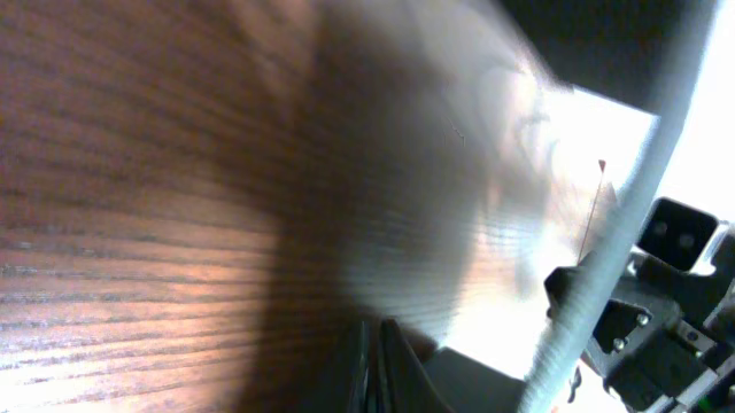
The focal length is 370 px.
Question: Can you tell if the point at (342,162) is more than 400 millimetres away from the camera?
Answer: No.

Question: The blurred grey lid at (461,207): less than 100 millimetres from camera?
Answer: No.

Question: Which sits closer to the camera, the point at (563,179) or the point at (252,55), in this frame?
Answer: The point at (252,55).

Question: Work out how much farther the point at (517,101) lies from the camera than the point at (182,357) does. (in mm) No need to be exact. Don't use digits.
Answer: One hundred eighty-nine millimetres.

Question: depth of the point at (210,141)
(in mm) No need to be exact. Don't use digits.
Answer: One hundred ten millimetres.

